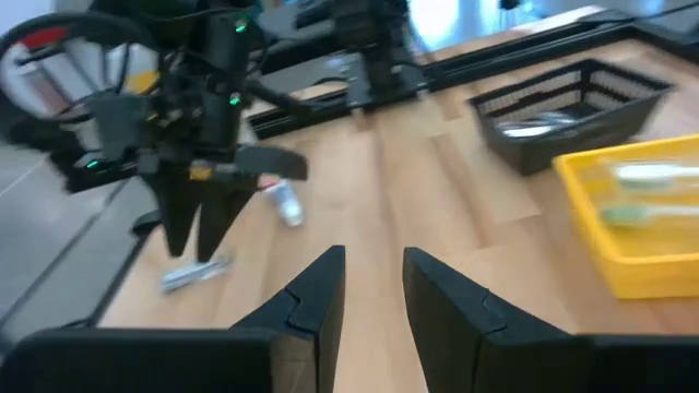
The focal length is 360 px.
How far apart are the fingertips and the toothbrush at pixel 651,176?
Looks like 0.257 m.
